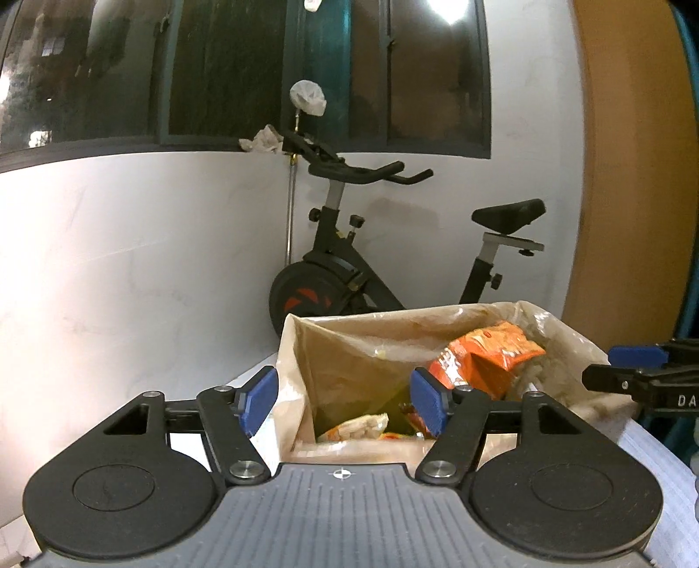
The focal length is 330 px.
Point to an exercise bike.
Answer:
(350, 266)

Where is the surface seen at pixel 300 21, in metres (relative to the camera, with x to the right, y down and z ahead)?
(-0.262, -1.563, 1.342)

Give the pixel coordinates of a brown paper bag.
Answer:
[350,345]

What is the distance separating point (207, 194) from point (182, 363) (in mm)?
633

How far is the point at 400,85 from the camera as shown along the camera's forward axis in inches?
49.86

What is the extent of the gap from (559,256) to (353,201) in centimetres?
90.0

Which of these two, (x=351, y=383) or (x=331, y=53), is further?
(x=331, y=53)

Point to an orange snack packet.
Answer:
(485, 358)

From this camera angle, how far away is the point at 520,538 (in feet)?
0.124

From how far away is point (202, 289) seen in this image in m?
1.126

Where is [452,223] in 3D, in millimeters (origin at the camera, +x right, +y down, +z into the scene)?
(418, -288, 1215)

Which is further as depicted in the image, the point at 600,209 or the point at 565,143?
the point at 565,143

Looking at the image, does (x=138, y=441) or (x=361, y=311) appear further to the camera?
(x=361, y=311)

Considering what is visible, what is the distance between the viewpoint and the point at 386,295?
1160 mm

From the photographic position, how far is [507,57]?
905 millimetres

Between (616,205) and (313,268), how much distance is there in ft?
3.351

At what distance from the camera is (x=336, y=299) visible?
1217 millimetres

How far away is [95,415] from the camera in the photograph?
2.456 feet

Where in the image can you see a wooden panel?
[634, 174]

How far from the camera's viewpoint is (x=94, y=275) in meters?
0.733

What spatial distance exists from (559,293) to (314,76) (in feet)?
5.337
